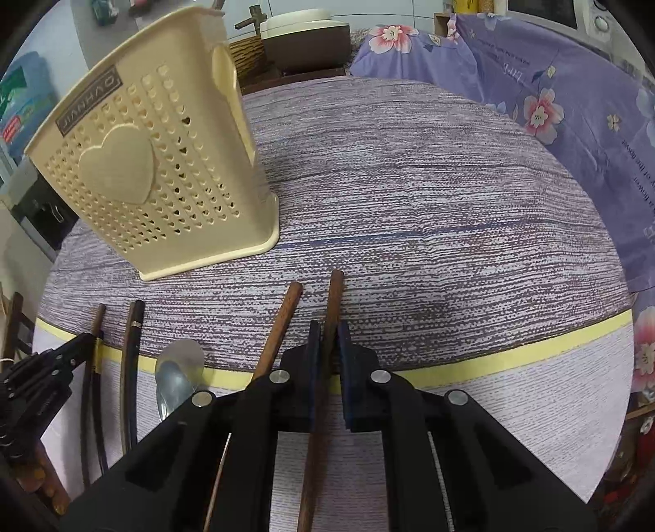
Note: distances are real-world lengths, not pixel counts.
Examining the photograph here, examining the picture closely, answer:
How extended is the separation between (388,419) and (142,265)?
0.668ft

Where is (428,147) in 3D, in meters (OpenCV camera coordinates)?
(0.101, -0.117, 0.220)

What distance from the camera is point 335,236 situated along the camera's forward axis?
17.1 centimetres

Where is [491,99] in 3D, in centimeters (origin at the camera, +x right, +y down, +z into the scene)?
(52.3, -52.6, 54.5)

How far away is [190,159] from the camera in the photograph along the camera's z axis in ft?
0.346

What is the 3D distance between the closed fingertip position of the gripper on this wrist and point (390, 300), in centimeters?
3.9

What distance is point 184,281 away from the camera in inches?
6.66

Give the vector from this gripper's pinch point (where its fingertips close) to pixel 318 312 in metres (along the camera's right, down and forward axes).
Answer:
(-0.007, -0.009, 0.012)

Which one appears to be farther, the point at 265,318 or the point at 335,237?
the point at 335,237

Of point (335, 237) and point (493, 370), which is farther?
point (335, 237)

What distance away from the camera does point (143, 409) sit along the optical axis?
11.4cm

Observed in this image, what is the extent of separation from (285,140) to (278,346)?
0.767ft

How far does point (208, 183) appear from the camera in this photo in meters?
0.121

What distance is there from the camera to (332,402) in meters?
0.111

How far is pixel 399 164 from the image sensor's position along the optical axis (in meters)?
0.207

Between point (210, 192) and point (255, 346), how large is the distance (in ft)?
0.300

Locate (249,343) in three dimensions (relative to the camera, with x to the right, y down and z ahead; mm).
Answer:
(-45, 46, 136)

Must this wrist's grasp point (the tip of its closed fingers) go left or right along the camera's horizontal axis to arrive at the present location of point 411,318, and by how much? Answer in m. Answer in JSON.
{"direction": "right", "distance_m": 0.044}

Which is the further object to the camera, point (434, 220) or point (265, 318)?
point (434, 220)

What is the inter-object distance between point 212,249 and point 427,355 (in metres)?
0.153

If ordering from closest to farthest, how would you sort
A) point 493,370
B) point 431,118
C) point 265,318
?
1. point 493,370
2. point 265,318
3. point 431,118

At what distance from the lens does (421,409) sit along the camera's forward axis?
0.199 ft

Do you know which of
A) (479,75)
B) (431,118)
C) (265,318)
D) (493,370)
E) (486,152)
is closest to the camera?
(493,370)

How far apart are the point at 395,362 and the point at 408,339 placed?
0.014 meters

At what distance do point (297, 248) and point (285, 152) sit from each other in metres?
0.135

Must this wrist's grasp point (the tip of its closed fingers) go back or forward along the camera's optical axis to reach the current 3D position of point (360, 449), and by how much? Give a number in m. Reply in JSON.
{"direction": "back", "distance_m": 0.034}

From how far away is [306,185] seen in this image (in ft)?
0.679
